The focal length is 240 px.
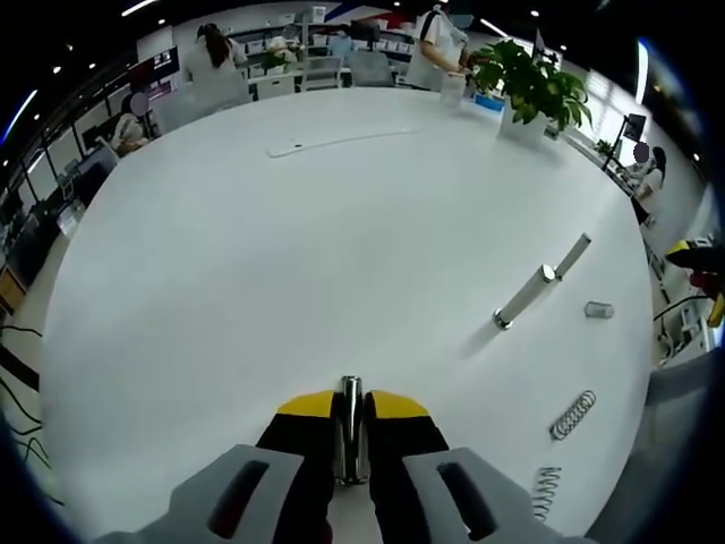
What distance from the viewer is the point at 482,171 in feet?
0.982

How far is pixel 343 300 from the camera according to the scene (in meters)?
0.158

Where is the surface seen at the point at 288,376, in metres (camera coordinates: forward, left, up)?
(0.126, 0.039, -0.054)

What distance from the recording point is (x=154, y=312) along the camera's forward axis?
142mm

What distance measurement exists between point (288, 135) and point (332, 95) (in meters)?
0.450

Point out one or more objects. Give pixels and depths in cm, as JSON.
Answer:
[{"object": "pin", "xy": [350, 441], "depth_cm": 9.8}]

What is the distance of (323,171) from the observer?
0.262m

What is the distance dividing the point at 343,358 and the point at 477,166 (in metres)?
0.349

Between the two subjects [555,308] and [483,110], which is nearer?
[555,308]

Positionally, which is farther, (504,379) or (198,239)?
(198,239)

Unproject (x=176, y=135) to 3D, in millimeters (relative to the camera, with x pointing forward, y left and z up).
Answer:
(468, 550, 447)

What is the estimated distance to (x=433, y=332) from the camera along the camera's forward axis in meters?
0.146

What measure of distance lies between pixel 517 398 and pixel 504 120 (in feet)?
2.395

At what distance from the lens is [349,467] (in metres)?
0.091

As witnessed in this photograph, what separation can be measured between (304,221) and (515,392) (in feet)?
0.705

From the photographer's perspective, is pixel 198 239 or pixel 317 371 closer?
pixel 317 371

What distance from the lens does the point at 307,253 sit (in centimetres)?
18.2

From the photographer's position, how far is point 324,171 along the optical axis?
26.2 centimetres
